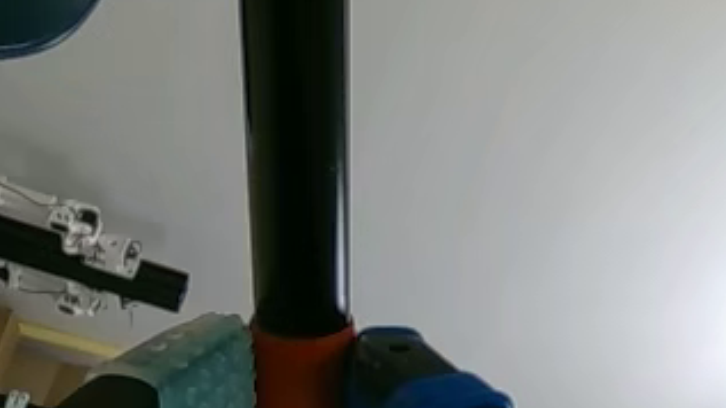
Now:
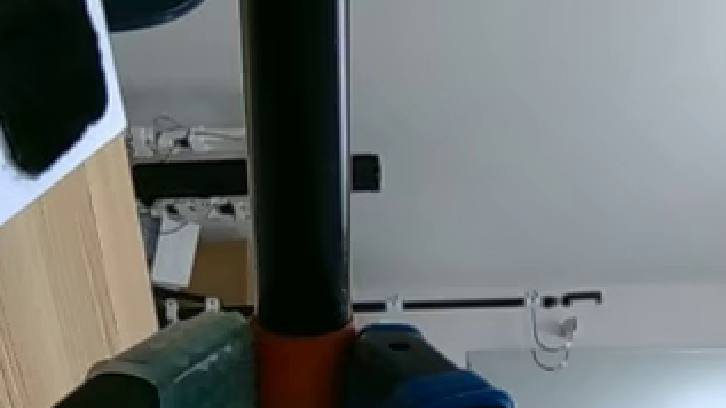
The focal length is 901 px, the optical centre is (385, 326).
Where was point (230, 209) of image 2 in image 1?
[4, 273]
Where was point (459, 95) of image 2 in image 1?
hidden
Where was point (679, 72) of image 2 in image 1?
[512, 301]
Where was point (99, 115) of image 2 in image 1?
out of view
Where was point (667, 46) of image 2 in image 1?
[510, 274]
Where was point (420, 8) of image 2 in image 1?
hidden
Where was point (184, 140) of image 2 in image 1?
out of view
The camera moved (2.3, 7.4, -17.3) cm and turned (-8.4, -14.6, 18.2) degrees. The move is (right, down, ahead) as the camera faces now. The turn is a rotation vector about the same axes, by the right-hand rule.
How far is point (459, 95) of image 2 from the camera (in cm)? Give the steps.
In image 1: hidden, so can't triangulate
Depth by eye: about 199.5 cm
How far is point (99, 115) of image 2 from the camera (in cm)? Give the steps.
In image 1: out of view, so can't triangulate
Depth by eye: about 43.6 cm
